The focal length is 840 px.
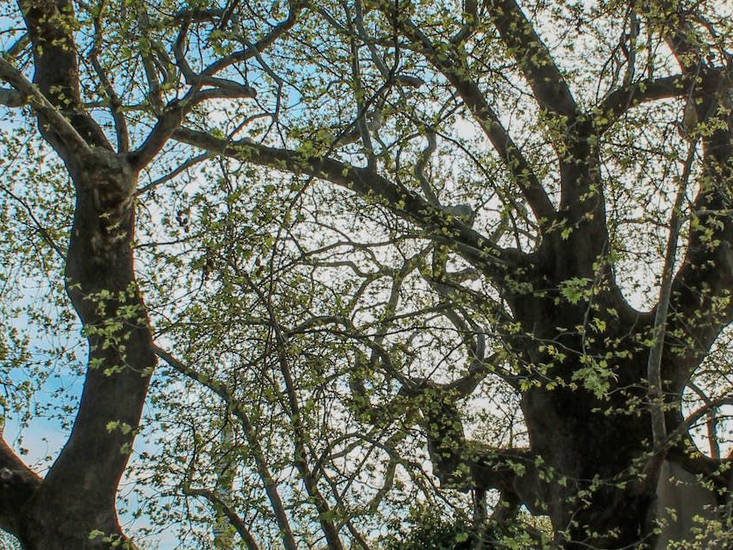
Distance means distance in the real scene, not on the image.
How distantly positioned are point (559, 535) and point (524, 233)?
363 centimetres

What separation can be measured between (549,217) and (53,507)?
18.7ft

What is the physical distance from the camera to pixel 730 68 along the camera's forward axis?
22.1 feet

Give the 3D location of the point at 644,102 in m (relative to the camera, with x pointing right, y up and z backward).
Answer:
(3.18, 1.97, -9.45)

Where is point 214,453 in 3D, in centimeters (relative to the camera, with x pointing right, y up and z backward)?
(-110, -129, -617)

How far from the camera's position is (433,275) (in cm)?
844

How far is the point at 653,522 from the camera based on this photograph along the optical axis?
7934 mm

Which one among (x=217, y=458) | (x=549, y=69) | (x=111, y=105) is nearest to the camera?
(x=217, y=458)

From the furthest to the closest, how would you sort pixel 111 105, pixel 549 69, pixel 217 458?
pixel 549 69, pixel 111 105, pixel 217 458

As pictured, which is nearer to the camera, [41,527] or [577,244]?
[41,527]

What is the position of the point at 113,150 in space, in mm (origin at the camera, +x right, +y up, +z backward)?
(-2598, 1282, -8808)

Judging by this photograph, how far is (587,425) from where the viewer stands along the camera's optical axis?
8.44 metres

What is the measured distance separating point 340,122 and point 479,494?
4.47 metres

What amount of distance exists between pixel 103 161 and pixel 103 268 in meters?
1.02

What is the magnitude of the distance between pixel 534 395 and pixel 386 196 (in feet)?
8.61

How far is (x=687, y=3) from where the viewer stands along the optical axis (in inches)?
285

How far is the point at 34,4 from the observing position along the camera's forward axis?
7.78m

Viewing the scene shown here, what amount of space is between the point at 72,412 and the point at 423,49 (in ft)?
18.8

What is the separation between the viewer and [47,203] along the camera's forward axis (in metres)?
10.7

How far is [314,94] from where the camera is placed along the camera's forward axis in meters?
8.84

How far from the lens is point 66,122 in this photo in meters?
7.75

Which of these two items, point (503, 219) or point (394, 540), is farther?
point (503, 219)

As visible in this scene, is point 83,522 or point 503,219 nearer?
point 83,522
